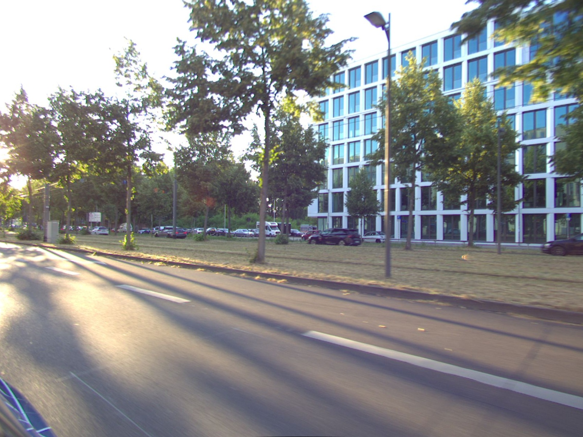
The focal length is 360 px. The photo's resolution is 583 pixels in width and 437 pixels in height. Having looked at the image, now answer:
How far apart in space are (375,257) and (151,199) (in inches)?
1215

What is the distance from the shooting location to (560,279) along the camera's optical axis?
9140 mm

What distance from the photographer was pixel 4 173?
29950 millimetres

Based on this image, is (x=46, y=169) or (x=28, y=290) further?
(x=46, y=169)

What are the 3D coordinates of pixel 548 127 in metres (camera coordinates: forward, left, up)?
(34.85, -25.23, 8.66)

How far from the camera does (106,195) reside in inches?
1886

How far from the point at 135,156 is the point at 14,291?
10.6m

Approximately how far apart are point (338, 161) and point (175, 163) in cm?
2661

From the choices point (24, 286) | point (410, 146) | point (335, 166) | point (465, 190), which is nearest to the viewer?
point (24, 286)

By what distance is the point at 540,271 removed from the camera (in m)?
10.9

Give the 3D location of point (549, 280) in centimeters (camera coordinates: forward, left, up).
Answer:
(888, -643, -152)

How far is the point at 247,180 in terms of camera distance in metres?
48.5

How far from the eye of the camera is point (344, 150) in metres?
51.5

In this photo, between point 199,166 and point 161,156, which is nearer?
point 161,156

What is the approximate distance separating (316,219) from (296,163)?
3026cm

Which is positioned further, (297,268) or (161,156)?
(161,156)

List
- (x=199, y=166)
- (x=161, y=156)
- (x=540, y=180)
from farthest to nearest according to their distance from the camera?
(x=540, y=180)
(x=199, y=166)
(x=161, y=156)

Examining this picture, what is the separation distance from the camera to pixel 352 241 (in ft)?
83.3

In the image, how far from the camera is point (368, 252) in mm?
19870

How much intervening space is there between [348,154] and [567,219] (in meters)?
26.9

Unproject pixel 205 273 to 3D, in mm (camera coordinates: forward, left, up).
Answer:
(11024, 2581, -1614)

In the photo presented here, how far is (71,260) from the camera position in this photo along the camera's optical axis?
16.2 metres

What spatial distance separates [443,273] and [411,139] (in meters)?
11.1
